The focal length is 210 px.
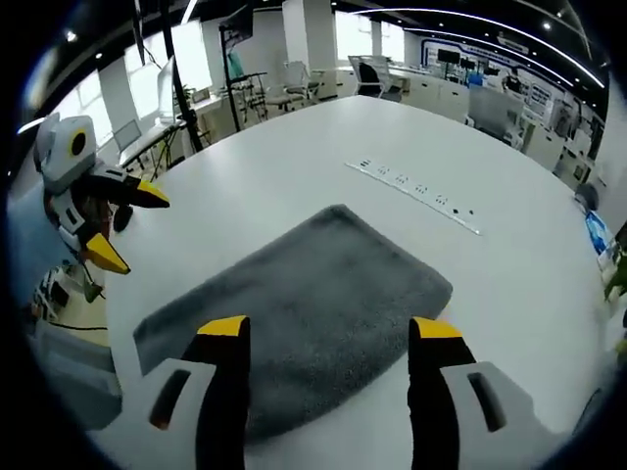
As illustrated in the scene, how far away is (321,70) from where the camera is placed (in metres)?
2.950

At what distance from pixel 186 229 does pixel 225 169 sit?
7.44 inches

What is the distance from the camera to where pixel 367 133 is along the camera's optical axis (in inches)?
19.88

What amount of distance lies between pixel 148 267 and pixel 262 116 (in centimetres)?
287.9

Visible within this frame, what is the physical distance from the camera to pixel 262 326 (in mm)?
185

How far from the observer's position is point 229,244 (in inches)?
10.88

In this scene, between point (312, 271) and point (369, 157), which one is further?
point (369, 157)

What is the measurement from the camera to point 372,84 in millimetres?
1854

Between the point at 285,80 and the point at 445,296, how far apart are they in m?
3.543

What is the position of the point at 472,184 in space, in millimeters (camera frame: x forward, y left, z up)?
(333, -305, 88)

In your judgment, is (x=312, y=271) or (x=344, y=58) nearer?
(x=312, y=271)

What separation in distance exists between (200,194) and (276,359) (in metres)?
0.360

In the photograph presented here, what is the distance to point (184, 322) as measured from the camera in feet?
0.601

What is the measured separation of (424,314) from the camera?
166 millimetres

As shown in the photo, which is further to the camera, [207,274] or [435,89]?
[435,89]

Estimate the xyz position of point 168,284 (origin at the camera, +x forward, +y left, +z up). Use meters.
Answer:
(0.232, 0.225, -0.083)

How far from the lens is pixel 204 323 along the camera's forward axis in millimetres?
184

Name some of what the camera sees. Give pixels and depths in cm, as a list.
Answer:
- white table (294, 157): 43.6 cm
